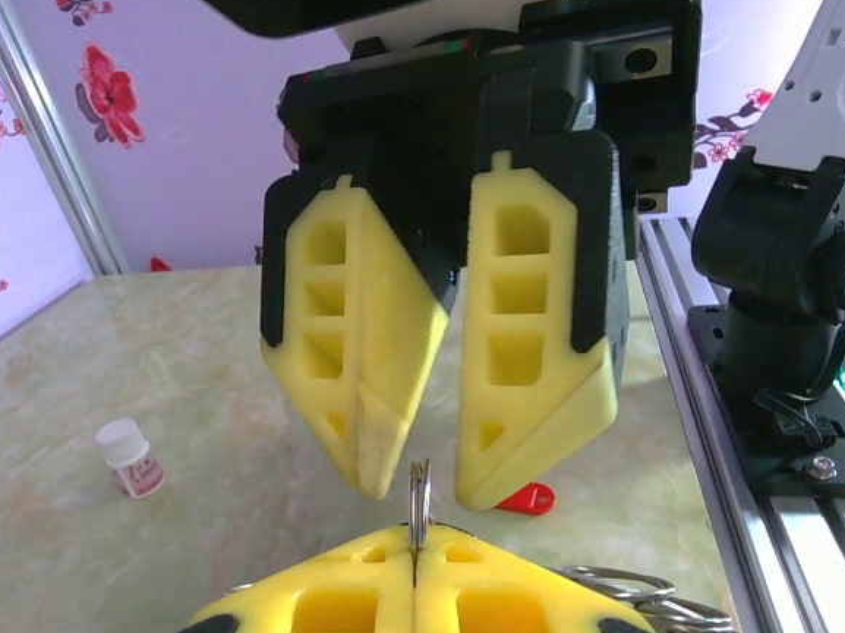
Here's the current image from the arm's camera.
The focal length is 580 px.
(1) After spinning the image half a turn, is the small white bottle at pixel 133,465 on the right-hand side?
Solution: yes
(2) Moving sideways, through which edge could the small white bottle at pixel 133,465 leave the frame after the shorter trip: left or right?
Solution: left
